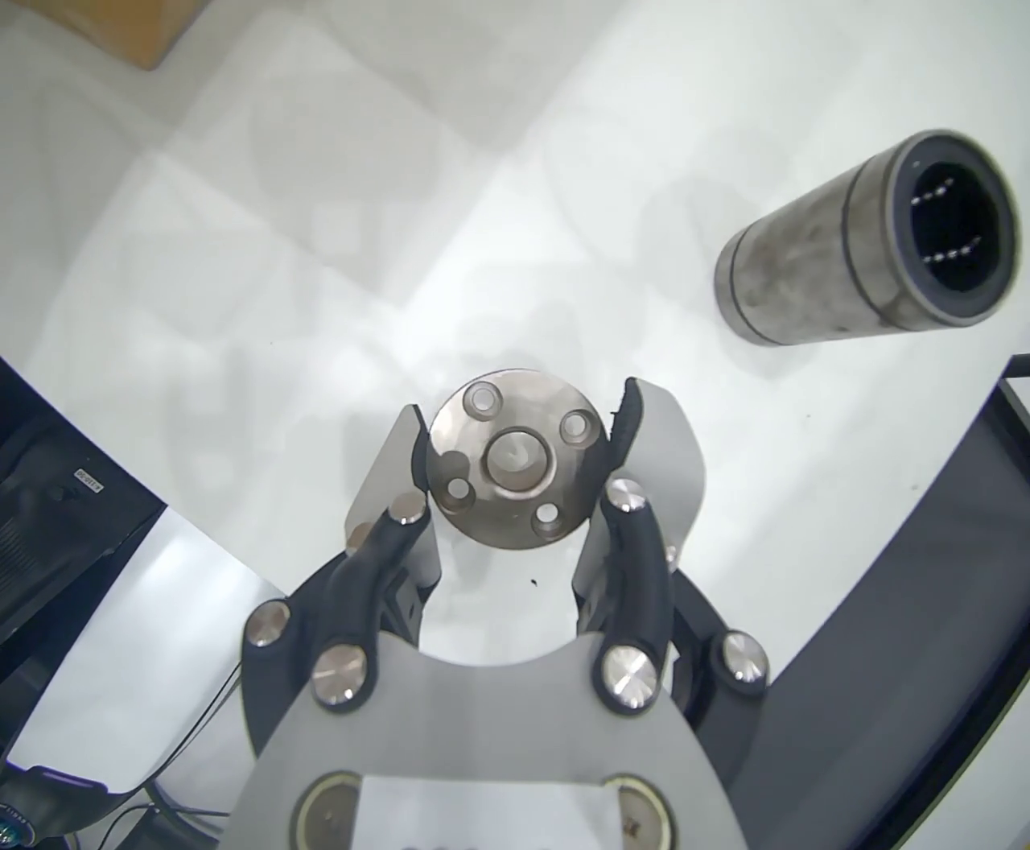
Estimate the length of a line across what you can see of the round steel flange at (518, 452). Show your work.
Actual size ≈ 5.2 cm
Edge pixels: (518, 369), (518, 549)
Apparent size = 549 - 369 = 180 px
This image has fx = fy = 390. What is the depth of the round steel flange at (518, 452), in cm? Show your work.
Distance = focal length * actual size / apparent size = 390 * 5.2 / 180 = 11.3 cm
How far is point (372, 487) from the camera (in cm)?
9.9
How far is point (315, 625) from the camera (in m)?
0.074
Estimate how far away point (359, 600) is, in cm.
7.1
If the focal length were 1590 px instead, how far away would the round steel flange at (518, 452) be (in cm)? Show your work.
Distance = focal length * actual size / apparent size = 1590 * 5.2 / 180 = 45.9 cm
